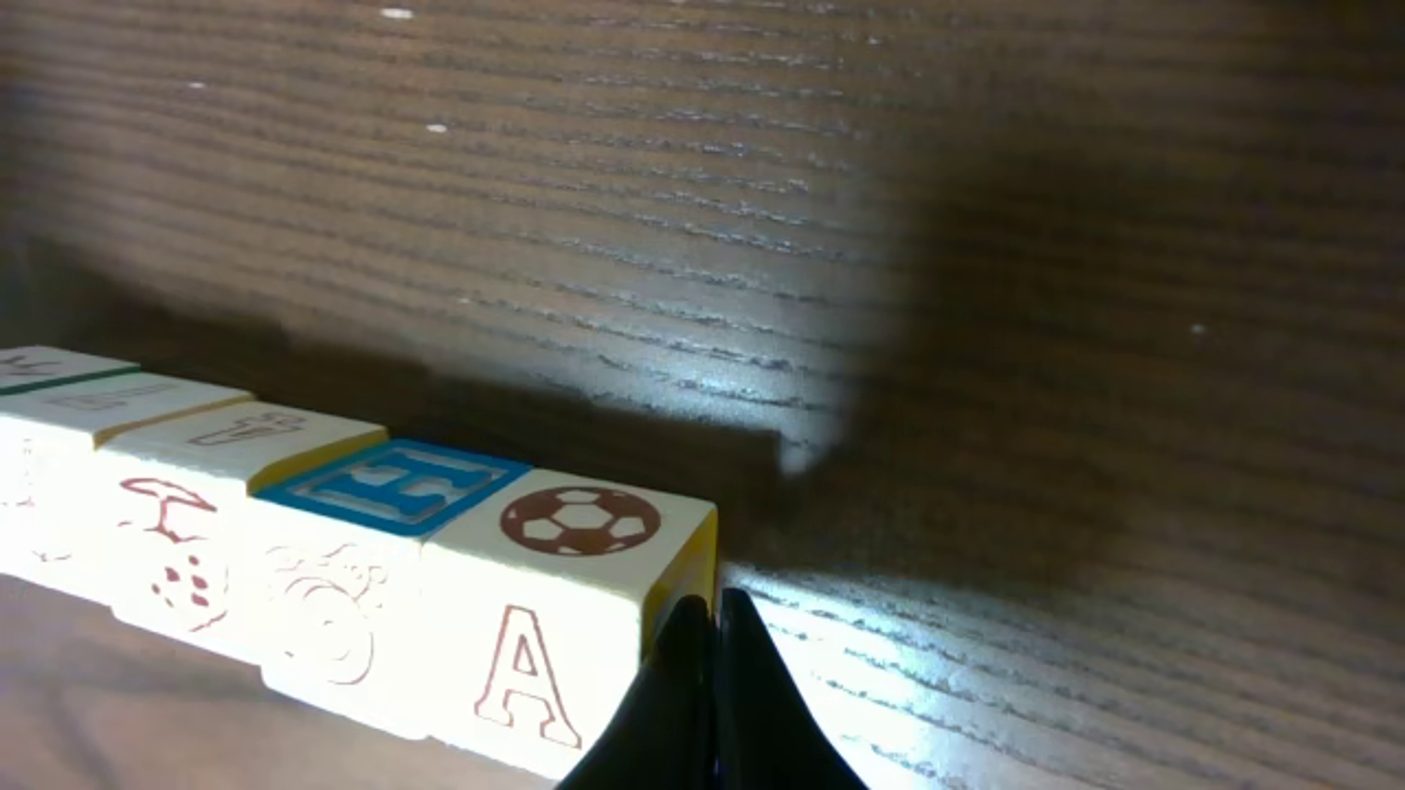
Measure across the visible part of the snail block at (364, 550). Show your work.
True span ≈ 4.0 cm
Edge pixels: (308, 700), (406, 441)
Span in pixels = √((406 - 308)² + (700 - 441)²) = 277 px
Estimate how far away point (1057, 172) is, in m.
0.08
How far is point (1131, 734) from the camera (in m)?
0.09
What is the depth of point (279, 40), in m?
0.11
